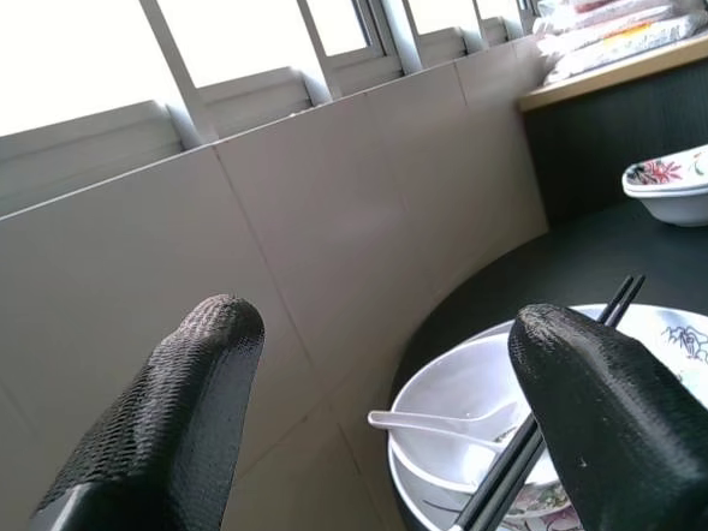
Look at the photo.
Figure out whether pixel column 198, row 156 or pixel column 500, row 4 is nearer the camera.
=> Pixel column 198, row 156.
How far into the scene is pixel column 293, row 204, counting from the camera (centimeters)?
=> 41.7 centimeters.
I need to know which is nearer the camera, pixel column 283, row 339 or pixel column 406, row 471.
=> Pixel column 406, row 471.
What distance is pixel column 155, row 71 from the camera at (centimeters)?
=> 40.5 centimeters.
